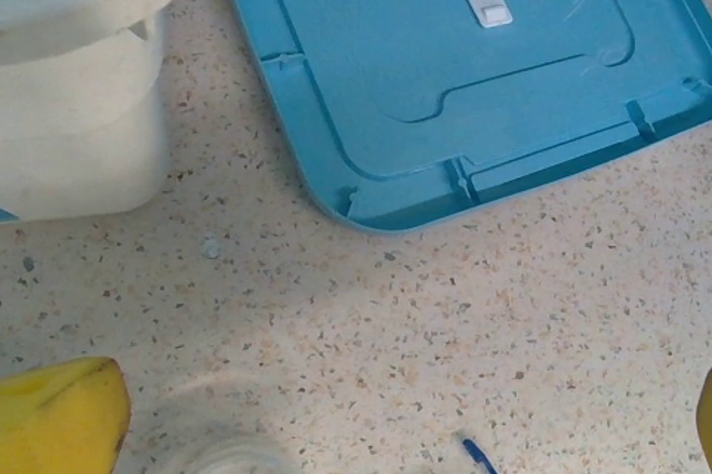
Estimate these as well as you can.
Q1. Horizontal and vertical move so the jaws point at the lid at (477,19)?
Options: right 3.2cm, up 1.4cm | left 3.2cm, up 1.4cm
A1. right 3.2cm, up 1.4cm

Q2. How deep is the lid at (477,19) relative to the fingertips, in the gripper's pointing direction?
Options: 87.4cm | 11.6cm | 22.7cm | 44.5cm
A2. 22.7cm

